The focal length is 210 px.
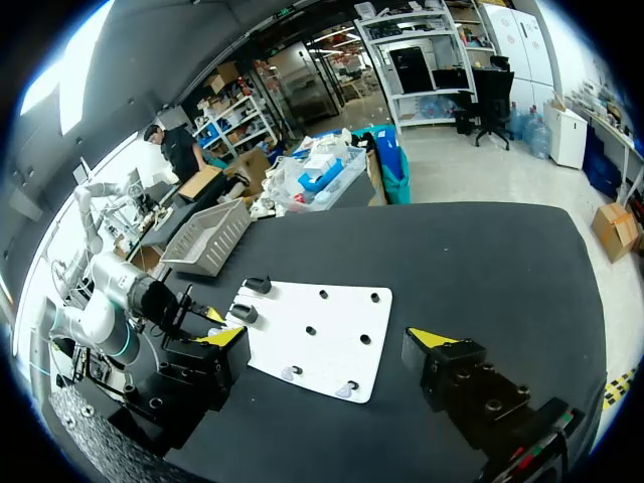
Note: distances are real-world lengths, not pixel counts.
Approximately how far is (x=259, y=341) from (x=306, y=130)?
15.385 feet

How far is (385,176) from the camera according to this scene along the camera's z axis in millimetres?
1236

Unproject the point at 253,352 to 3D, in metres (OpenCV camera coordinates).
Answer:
(-0.118, 0.162, 0.301)

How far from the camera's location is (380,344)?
240 mm

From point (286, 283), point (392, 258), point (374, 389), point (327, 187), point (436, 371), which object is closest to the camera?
point (436, 371)

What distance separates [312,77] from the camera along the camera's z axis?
3.771 metres

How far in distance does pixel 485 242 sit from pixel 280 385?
38.1cm

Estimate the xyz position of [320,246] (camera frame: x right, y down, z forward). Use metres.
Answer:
(-0.012, -0.013, 0.416)

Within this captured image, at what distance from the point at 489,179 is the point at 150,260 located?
4265 millimetres

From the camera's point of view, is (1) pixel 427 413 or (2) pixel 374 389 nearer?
(1) pixel 427 413

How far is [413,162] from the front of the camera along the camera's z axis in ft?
6.277

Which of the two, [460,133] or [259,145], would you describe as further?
[259,145]

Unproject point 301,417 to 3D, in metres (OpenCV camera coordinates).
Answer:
(-0.033, 0.214, 0.214)

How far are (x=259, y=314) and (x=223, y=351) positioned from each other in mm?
300

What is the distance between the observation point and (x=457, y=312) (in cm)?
22.8

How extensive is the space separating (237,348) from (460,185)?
1.884 m

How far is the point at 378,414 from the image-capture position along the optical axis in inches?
7.38

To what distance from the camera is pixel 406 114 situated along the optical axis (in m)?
2.477

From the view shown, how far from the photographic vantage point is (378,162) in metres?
1.221

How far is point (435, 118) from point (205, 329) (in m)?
3.216

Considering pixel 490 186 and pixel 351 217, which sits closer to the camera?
pixel 351 217

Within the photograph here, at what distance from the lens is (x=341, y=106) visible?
4.452 m

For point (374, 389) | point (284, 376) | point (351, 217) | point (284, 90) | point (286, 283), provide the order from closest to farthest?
point (374, 389) → point (284, 376) → point (286, 283) → point (351, 217) → point (284, 90)
